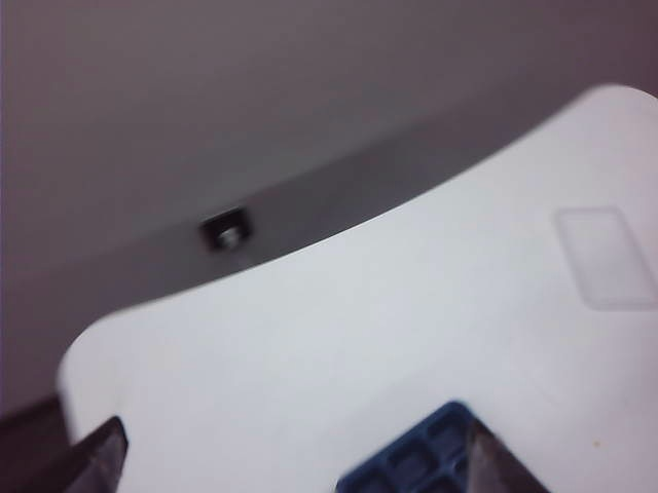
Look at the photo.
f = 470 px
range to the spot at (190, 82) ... 65.0 centimeters
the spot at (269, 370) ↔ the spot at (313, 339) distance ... 4.4 centimeters
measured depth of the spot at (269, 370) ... 38.4 centimeters
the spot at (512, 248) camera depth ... 44.1 centimeters
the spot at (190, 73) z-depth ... 64.2 centimeters
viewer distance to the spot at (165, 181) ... 74.9 centimeters
